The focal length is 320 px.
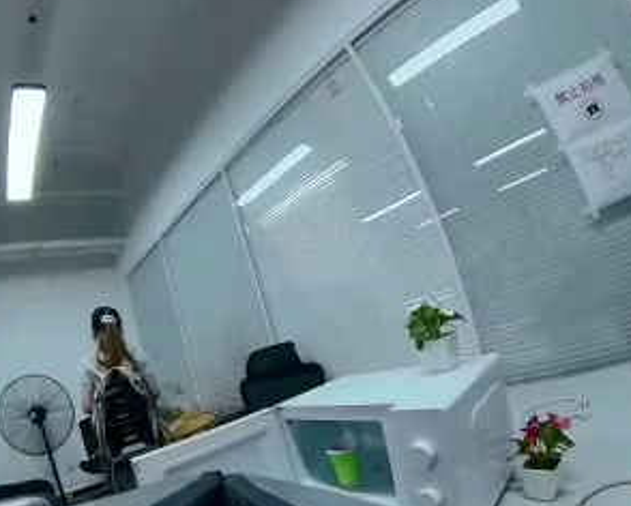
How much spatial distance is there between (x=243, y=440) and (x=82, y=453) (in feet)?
11.133

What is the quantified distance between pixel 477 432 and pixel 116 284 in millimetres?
4088

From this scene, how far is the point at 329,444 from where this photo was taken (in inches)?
26.81

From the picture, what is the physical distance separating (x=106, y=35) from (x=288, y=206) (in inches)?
83.52

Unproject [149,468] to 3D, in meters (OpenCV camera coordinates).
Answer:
(-0.311, 0.429, 0.492)

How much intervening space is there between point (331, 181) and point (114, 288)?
3.191m

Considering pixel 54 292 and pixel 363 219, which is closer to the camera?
pixel 363 219

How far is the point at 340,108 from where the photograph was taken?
1688mm

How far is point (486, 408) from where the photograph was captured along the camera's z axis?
548 mm

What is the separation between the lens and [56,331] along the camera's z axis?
2.834m

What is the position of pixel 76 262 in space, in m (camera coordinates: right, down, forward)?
(-2.919, 0.030, 3.293)

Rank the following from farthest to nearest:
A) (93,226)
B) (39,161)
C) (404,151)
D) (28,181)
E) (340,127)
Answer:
(93,226), (39,161), (28,181), (340,127), (404,151)

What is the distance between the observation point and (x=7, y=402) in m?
1.960

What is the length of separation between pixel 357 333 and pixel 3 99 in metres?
3.481

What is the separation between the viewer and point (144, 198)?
9.879 ft

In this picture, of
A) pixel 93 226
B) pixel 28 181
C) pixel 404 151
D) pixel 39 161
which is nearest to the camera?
pixel 404 151

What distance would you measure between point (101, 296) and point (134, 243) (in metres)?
0.878

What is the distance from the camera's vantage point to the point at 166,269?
2824 mm

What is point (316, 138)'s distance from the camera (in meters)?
1.784

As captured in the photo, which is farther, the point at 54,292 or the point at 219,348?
the point at 54,292

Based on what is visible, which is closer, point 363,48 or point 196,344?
point 363,48

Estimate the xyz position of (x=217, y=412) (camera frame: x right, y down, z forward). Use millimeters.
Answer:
(-766, 1330, 2387)

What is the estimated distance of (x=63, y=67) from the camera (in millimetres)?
2097
